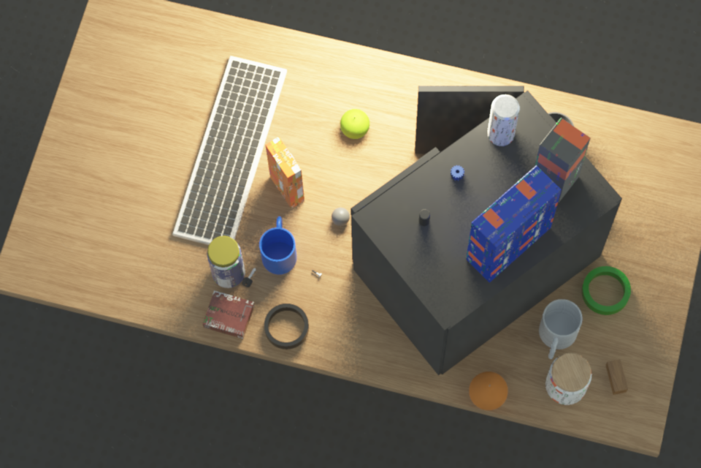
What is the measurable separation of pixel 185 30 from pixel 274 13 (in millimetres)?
902

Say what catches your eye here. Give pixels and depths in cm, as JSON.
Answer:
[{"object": "block", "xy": [616, 376], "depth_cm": 358.4}, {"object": "mug", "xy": [560, 325], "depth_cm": 364.6}]

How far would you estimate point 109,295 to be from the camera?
3.68 metres

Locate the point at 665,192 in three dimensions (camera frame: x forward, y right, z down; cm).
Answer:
(374.9, 67.8, -8.9)

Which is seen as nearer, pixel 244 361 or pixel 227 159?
pixel 227 159

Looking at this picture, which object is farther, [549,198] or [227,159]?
[227,159]

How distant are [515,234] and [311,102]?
80.5 cm

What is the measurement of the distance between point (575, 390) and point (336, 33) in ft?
5.24

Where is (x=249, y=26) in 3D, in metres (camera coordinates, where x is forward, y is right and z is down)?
(3.896, -0.226, -0.463)

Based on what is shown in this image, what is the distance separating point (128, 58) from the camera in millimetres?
3873

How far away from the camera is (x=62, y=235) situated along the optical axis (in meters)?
3.73

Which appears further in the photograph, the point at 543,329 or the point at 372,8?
the point at 372,8

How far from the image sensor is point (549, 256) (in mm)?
3371

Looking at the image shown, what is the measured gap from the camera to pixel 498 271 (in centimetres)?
332.5

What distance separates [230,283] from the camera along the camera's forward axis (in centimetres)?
365.4

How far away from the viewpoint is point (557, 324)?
364.7 cm

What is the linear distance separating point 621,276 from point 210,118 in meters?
0.95

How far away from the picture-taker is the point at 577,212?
338.9 centimetres
